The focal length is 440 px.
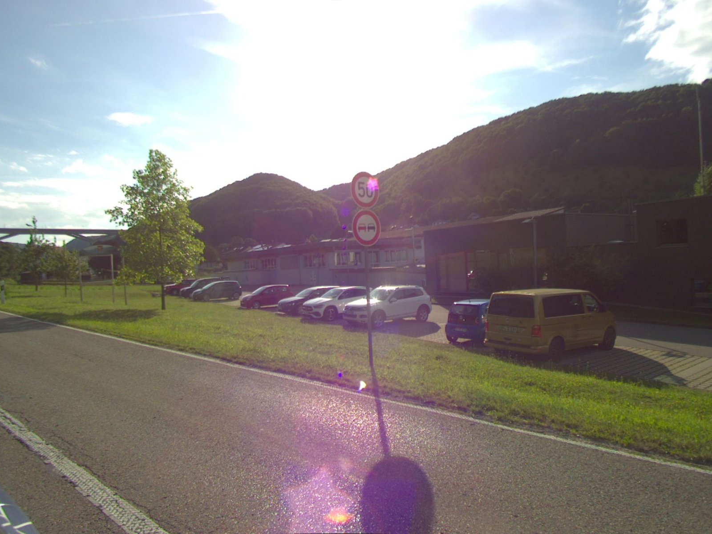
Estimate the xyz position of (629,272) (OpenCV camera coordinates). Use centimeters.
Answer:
(1309, 23, 2183)

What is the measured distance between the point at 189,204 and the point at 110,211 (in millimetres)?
3639

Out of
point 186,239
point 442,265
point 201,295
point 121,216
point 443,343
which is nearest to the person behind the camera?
point 443,343

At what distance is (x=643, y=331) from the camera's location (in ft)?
57.4

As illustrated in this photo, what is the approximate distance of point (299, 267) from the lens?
5438 centimetres

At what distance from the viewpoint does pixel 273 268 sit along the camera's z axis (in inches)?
2366

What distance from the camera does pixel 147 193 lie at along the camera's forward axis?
21.8 m

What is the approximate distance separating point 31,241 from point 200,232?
102ft

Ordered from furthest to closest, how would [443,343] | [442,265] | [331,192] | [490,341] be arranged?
[442,265] → [443,343] → [490,341] → [331,192]

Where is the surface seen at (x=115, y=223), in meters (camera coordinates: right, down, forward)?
(-11.65, -2.06, 21.01)

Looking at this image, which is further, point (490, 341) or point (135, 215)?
point (135, 215)

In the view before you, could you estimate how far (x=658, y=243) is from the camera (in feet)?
72.2

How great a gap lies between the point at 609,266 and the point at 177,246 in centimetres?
2145

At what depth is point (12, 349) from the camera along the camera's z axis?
26.9 feet

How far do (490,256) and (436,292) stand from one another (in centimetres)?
506

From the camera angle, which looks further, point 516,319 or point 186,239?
point 186,239

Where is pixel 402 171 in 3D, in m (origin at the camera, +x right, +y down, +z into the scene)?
(0.74, -1.50, 7.14)

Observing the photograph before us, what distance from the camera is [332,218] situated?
7326 mm

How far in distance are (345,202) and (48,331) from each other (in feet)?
28.7

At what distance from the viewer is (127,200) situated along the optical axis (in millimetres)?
20829

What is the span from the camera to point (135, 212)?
2267 centimetres

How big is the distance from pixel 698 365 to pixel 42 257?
50.5 meters
